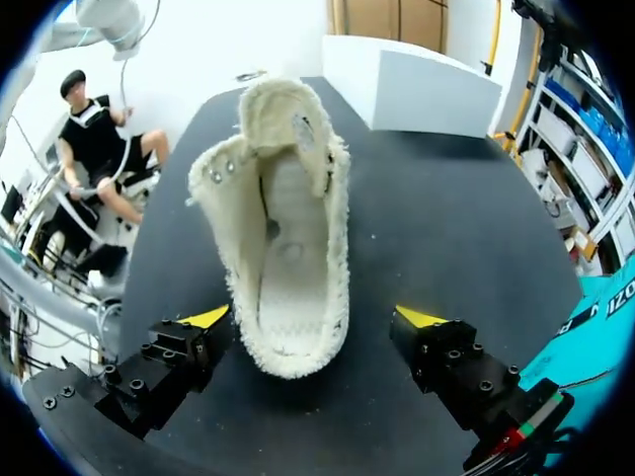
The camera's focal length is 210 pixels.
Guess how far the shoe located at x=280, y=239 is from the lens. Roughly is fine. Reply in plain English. The distance from the camera to the shoe located at x=280, y=239 is 19 centimetres.
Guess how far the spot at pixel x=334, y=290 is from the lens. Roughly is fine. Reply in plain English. The distance from the camera to the spot at pixel x=334, y=290 is 13 centimetres.
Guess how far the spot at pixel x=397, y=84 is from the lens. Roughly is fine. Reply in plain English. The distance from the camera to the spot at pixel x=397, y=84 is 24 centimetres.
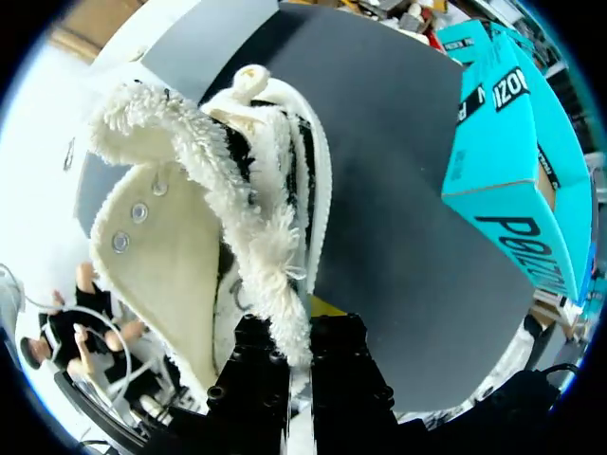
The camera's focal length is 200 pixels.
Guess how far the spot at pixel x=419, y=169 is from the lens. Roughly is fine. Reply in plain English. The distance from the camera to the spot at pixel x=419, y=169 is 22 centimetres.
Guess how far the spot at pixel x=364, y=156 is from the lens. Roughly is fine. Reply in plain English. The distance from the camera to the spot at pixel x=364, y=156 is 23 centimetres.
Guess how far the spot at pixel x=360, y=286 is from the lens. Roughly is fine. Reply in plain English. The distance from the camera to the spot at pixel x=360, y=286 is 23 centimetres.
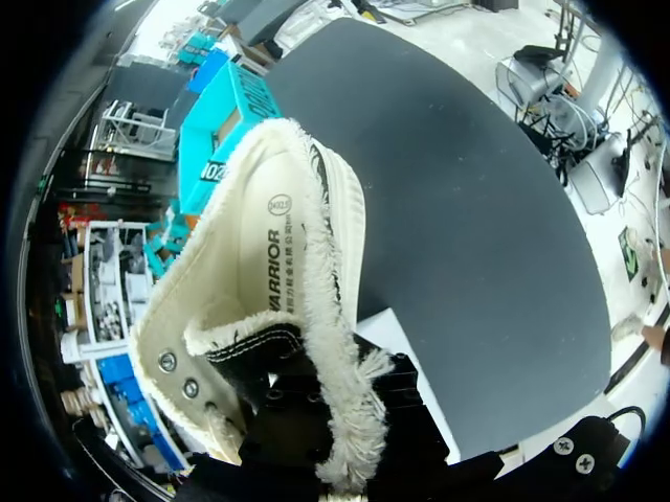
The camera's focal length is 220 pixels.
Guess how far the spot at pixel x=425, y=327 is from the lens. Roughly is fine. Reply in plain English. The distance from the camera to the spot at pixel x=425, y=327 is 32 centimetres.
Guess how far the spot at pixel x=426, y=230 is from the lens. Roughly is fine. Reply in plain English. The distance from the camera to the spot at pixel x=426, y=230 is 32 centimetres.
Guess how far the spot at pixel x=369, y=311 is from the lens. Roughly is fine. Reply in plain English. The distance from the camera to the spot at pixel x=369, y=311 is 37 centimetres.
